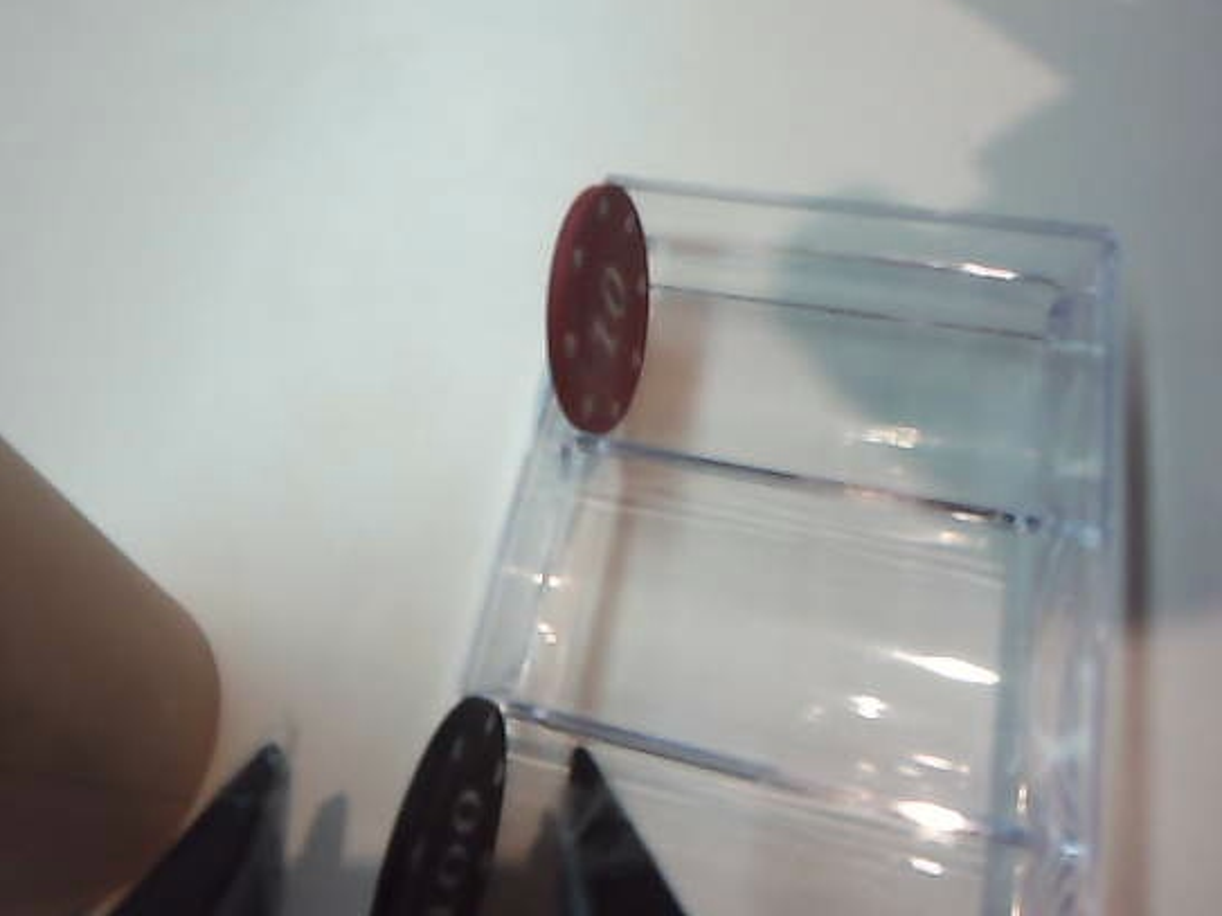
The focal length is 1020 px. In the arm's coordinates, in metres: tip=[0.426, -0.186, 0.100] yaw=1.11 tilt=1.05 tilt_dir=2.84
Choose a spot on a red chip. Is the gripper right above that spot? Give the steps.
Red chip: pixel (599, 286)
Going straight down, the gripper lands at: (554, 849)
Gap right in the image ~ 0.013 m
Gap up in the image ~ 0.072 m
Image right, in the arm's axes = (cos(yaw), sin(yaw)) = (cos(1.11), sin(1.11)) = (0.445, 0.896)
Image up, in the arm's axes = (-sin(yaw), cos(yaw)) = (-0.896, 0.445)
Move = gap right * image right + gap up * image up = 0.013 * (0.445, 0.896) + 0.072 * (-0.896, 0.445) = (-0.059, 0.044) m
Target = tip + move = (0.426, -0.186) + (-0.059, 0.044) = (0.367, -0.142) m
Distance to move = sqrt((-0.059)**2 + 0.044**2) = 0.074 m
Lined up (within 0.02 m)? 0.074 >= 0.02, so no
